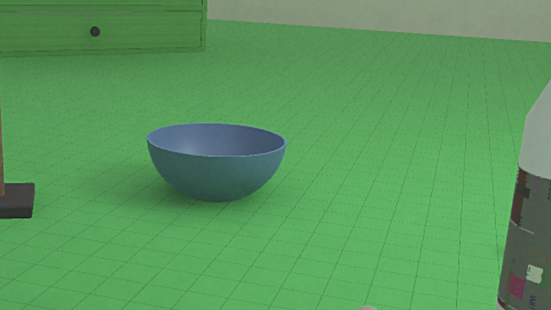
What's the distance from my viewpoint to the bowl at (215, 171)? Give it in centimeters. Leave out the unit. 86.9
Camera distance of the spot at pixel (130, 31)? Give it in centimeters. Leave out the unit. 211.3
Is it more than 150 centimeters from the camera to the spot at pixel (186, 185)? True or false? False
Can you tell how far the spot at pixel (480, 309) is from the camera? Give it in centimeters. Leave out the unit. 68.5
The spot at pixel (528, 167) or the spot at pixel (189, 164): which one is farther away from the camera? spot at pixel (189, 164)
